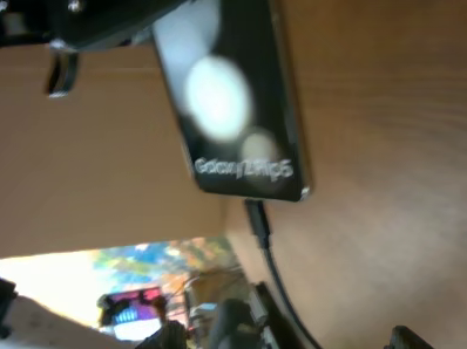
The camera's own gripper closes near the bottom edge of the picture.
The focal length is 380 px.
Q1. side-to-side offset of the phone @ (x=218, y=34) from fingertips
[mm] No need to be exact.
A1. Roughly 28 mm left for the phone @ (x=218, y=34).

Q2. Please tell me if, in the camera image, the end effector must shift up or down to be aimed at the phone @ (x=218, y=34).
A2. Camera frame says up.

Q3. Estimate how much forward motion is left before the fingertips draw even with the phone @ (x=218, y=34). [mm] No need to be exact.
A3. Roughly 87 mm.

